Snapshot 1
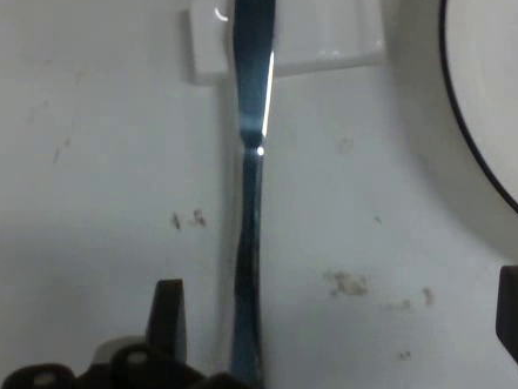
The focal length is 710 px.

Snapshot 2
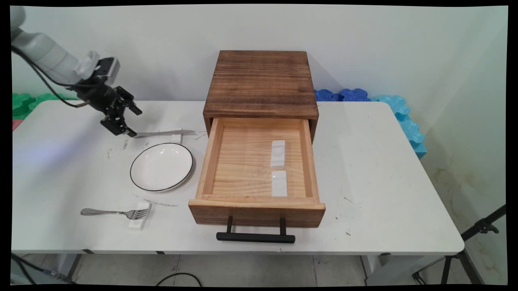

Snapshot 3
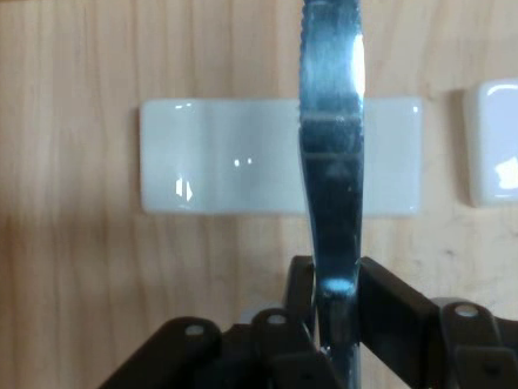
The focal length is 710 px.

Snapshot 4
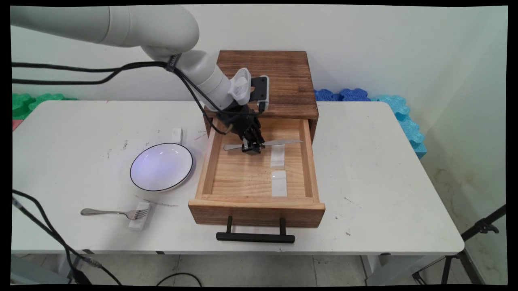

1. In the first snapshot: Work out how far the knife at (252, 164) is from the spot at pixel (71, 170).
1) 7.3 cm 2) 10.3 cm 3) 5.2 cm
1) 7.3 cm
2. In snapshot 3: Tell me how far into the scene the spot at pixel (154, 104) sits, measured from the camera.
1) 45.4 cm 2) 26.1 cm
2) 26.1 cm
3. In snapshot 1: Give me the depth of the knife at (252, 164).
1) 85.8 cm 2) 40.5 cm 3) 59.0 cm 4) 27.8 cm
4) 27.8 cm
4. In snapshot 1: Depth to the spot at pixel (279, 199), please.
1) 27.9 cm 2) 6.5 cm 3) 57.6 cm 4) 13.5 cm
1) 27.9 cm
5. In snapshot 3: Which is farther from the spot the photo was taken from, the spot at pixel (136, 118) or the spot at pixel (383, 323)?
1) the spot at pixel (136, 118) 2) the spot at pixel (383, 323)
1) the spot at pixel (136, 118)
